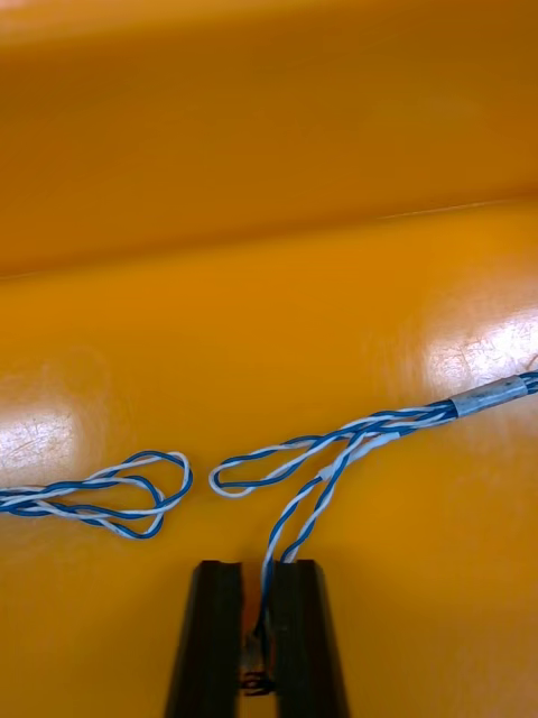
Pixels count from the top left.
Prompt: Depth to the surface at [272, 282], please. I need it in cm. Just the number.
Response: 12.6

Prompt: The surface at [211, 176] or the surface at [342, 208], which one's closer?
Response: surface at [211, 176]

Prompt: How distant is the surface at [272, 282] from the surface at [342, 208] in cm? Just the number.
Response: 2.8

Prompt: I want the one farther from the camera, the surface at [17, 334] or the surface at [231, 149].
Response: surface at [17, 334]

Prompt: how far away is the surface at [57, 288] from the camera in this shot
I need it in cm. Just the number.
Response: 12.6

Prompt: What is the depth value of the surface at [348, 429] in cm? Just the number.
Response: 11.5

